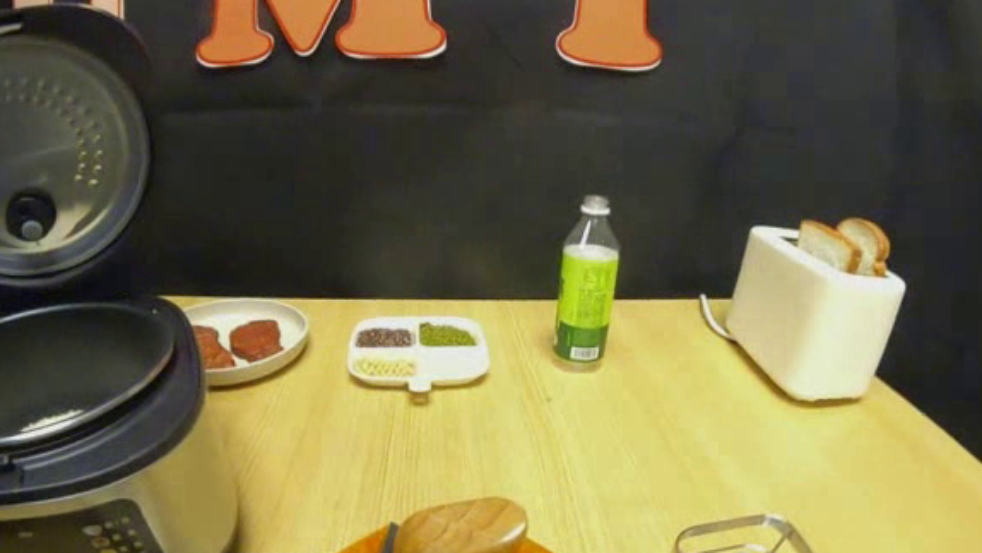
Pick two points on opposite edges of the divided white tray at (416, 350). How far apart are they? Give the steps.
True span ≈ 16.0 cm
Opposite edges: (347, 356), (488, 352)
Span in the image = √((488 − 347)² + (356 − 352)²) = 141 px
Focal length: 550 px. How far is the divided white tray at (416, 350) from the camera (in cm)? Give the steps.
Depth = focal length × true span / span in the image = 550 × 16.0 / 141 = 62.4 cm
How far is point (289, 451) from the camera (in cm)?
44.7
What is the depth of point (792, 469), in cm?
38.3
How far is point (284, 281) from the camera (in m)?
0.831
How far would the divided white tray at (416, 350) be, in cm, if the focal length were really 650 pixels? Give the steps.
Depth = focal length × true span / span in the image = 650 × 16.0 / 141 = 73.8 cm
